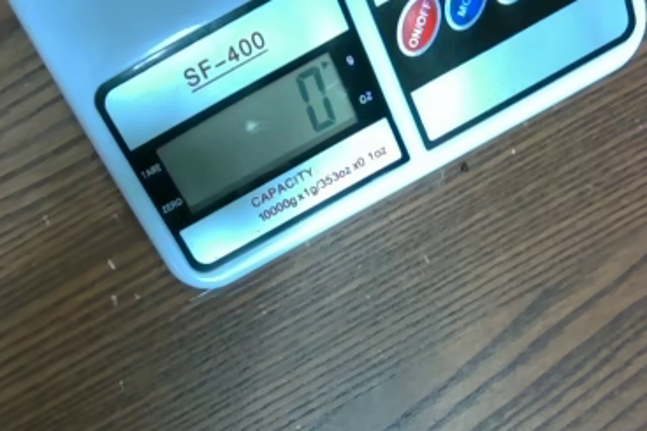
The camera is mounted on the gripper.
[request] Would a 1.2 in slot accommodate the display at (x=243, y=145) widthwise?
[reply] yes
